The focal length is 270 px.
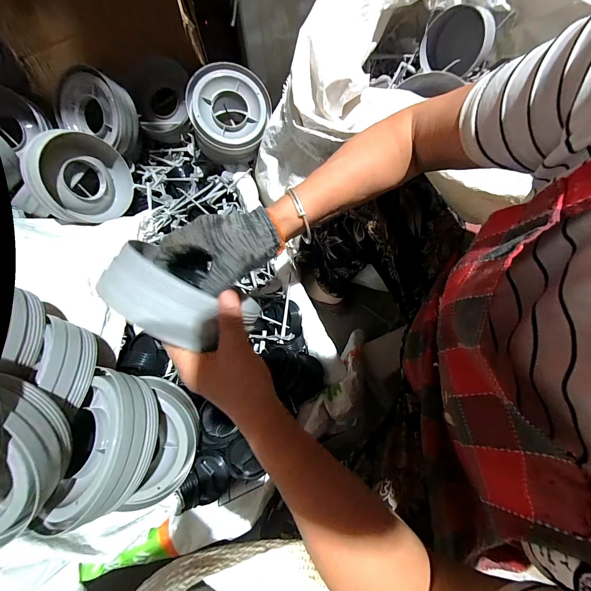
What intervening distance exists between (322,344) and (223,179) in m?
0.413

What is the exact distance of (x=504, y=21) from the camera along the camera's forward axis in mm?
480

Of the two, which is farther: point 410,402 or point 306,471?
point 410,402

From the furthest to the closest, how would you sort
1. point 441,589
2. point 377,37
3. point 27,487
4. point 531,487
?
point 377,37 → point 27,487 → point 441,589 → point 531,487

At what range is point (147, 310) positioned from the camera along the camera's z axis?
222mm

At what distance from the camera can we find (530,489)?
0.164m

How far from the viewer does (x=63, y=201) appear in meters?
0.503

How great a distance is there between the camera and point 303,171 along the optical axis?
0.503 m

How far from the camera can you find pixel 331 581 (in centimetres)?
20.9

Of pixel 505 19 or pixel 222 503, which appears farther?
pixel 505 19

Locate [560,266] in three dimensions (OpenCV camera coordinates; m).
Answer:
(0.184, -0.020, 0.189)

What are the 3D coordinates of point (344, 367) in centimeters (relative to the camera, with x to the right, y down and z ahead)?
(8.9, 12.9, 49.1)

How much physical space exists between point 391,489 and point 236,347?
9.21 inches

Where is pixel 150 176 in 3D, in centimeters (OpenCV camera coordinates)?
(-34.7, -28.4, 65.1)

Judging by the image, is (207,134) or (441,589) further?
(207,134)

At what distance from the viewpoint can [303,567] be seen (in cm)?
23.1

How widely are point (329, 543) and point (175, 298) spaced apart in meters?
0.226

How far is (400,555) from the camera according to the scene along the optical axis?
0.686 ft

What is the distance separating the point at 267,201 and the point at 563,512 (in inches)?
26.09

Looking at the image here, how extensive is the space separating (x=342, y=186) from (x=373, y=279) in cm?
36.0

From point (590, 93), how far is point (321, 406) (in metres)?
0.436

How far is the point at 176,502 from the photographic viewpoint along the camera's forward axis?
363mm

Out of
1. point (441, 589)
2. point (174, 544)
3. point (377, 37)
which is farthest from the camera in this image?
point (377, 37)
